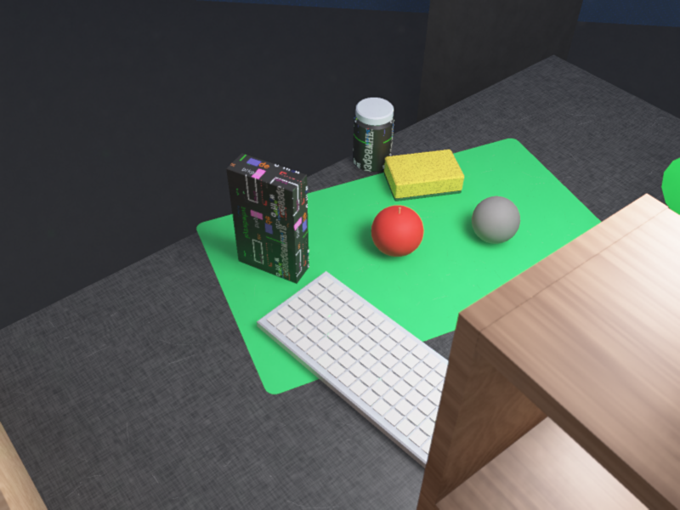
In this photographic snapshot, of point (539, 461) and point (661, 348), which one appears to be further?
point (539, 461)

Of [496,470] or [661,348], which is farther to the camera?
[496,470]

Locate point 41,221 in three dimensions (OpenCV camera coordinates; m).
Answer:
(-1.022, -0.115, 2.358)

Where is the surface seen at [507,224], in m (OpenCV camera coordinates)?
(0.242, -0.044, 0.996)

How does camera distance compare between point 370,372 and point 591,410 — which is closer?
point 591,410

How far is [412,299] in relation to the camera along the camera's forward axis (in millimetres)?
964

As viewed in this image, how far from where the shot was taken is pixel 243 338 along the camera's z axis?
913 mm

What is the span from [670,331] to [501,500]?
0.22 m

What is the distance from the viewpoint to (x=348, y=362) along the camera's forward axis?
868mm

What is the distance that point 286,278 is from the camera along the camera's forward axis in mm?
983

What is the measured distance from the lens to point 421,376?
857 mm

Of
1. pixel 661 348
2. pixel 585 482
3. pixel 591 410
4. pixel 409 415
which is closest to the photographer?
pixel 591 410

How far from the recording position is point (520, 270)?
1.01m

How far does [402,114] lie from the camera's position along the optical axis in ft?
9.30

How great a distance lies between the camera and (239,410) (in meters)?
0.84

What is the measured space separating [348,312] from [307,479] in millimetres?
235

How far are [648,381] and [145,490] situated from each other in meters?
0.59

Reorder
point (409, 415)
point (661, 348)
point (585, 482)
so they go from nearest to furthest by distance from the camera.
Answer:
1. point (661, 348)
2. point (585, 482)
3. point (409, 415)

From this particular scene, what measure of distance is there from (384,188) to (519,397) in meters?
0.68

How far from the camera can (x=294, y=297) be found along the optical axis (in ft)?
3.10

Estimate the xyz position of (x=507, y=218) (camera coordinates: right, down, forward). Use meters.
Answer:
(0.241, -0.052, 0.994)

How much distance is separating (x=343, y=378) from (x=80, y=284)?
60.87 inches

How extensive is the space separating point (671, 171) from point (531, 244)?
23.5cm
